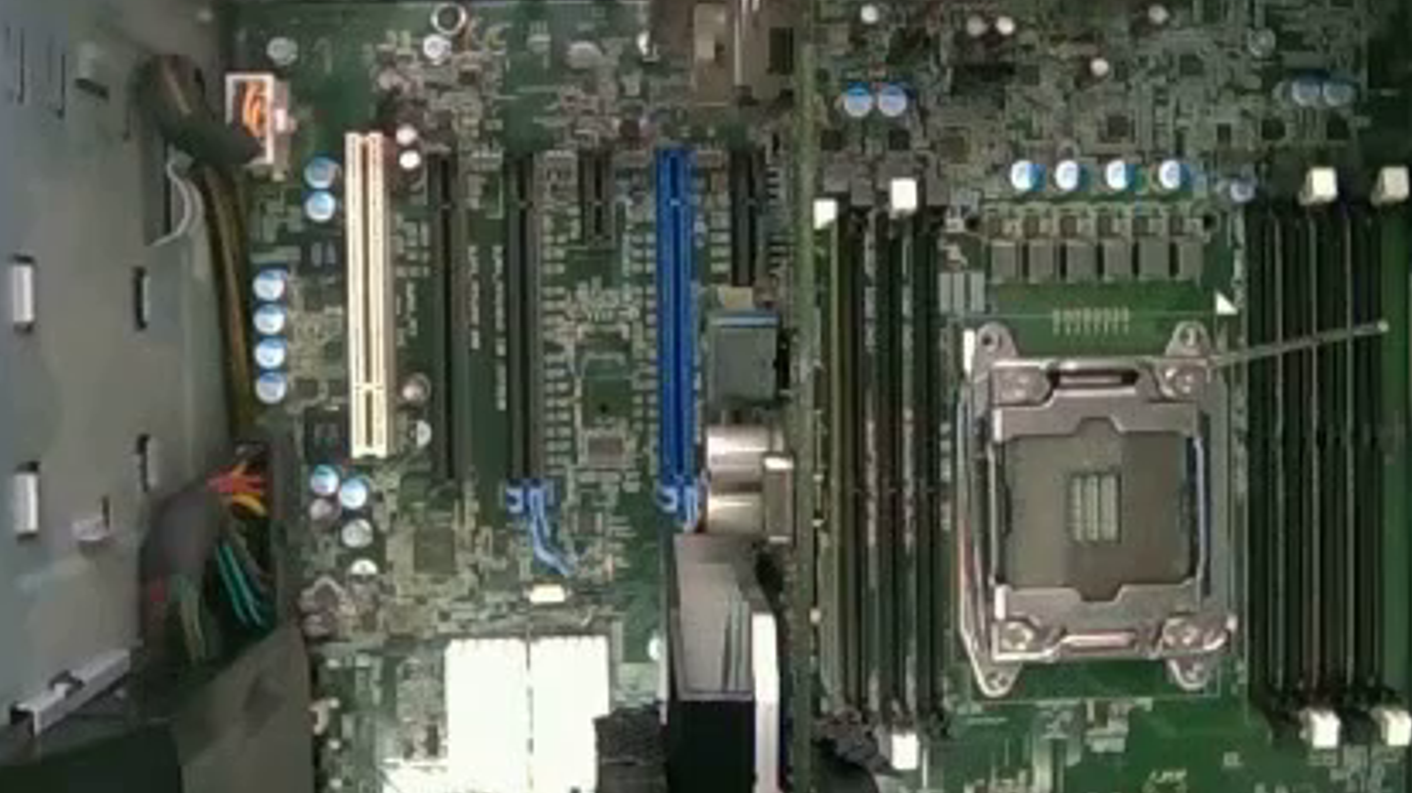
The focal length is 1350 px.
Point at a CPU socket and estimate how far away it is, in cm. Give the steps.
Pixel: (1092, 456)
Edges: (1094, 360), (1094, 657)
Apparent size = 657 − 360 = 297 px
Real size ≈ 8.2 cm
Depth = focal length × real size / apparent size = 1350 × 8.2 / 297 = 37.3 cm
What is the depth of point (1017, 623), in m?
0.371
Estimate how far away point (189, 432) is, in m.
0.338
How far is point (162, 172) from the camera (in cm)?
32.5
